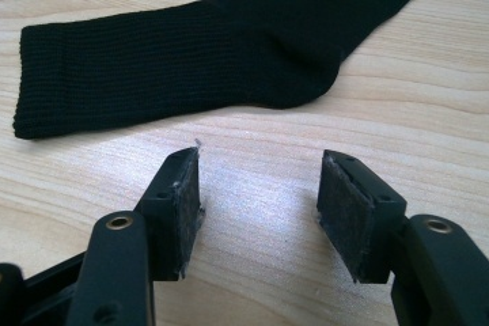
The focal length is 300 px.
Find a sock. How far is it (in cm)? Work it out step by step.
Pixel: (125, 69)
Endpoints: (21, 81), (362, 40)
Apparent size = √((362 - 21)² + (81 - 40)²) = 343 px
Actual size ≈ 16.3 cm
Distance = focal length · actual size / apparent size = 300 · 16.3 / 343 = 14.3 cm
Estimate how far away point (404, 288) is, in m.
0.064
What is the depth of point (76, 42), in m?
0.142
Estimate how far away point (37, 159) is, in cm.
11.8
